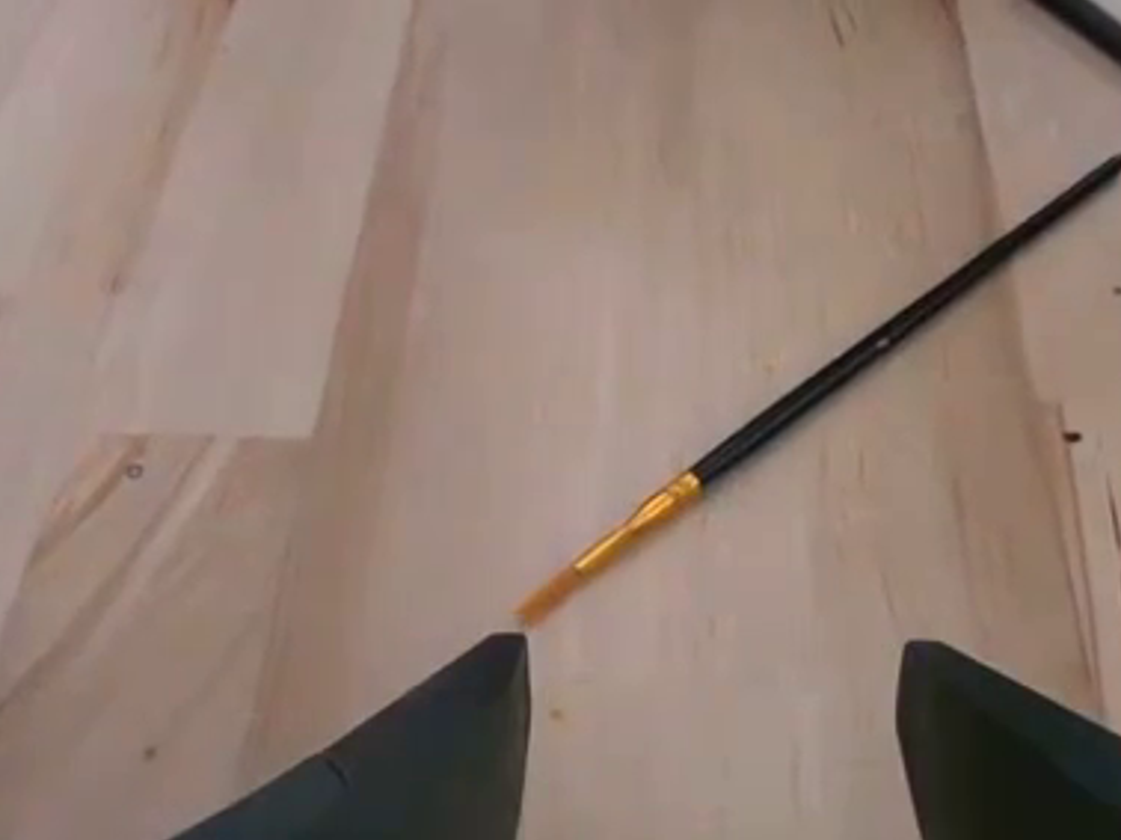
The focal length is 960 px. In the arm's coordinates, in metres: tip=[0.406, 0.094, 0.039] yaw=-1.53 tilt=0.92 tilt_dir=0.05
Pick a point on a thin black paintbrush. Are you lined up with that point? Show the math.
Thin black paintbrush: pixel (674, 500)
Going straight down, the gripper lands at: (706, 815)
Offset right in the image ≈ -0.004 m
Offset up in the image ≈ 0.056 m
Image right, in the arm's axes = (cos(yaw), sin(yaw)) = (cos(-1.53), sin(-1.53)) = (0.041, -0.999)
Image up, in the arm's axes = (-sin(yaw), cos(yaw)) = (0.999, 0.041)
Move = offset right × image right + offset up × image up = -0.004 × (0.041, -0.999) + 0.056 × (0.999, 0.041) = (0.056, 0.006) m
Target = tip + move = (0.406, 0.094) + (0.056, 0.006) = (0.462, 0.100) m
Distance to move = √(0.056² + 0.006²) = 0.056 m
Lined up (within 0.02 m)? 0.056 ≥ 0.02, so no
